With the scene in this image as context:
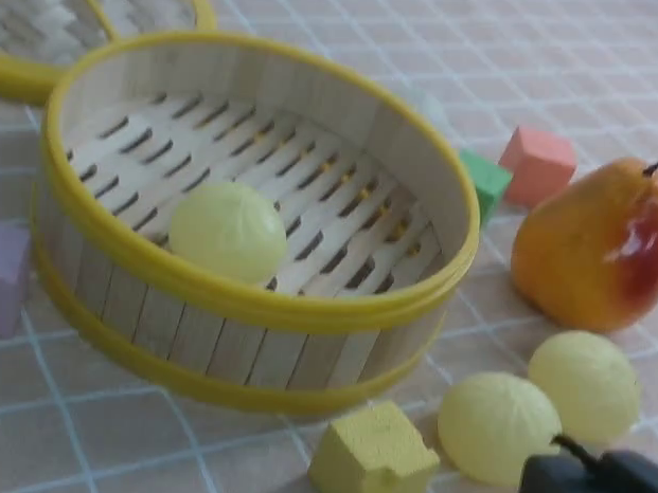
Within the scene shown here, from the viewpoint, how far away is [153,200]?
0.478 metres

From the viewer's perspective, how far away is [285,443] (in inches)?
16.66

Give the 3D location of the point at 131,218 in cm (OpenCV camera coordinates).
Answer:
(-9.6, -1.4, 46.2)

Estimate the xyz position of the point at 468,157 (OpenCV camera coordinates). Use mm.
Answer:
(84, -54, 604)

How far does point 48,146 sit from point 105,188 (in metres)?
0.058

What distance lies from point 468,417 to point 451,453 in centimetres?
1.9

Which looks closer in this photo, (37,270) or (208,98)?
(37,270)

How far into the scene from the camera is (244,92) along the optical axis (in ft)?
1.864

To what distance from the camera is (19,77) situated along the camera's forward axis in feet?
1.765

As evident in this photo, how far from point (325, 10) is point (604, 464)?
0.696 m

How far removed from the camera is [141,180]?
1.603ft

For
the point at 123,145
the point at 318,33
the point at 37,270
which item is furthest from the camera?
the point at 318,33

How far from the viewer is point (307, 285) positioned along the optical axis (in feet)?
1.537

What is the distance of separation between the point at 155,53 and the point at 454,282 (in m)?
0.210

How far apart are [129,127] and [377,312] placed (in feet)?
0.624

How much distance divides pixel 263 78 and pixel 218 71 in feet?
0.087

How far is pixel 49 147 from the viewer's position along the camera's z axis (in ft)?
1.376

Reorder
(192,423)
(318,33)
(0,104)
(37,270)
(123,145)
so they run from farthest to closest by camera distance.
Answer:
1. (318,33)
2. (0,104)
3. (123,145)
4. (37,270)
5. (192,423)

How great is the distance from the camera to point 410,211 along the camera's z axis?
0.536 m

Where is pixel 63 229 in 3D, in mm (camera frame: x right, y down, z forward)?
(-118, -8, 416)

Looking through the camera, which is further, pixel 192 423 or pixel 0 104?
pixel 0 104

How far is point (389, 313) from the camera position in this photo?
41.8 cm

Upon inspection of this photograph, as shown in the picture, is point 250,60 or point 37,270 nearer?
point 37,270
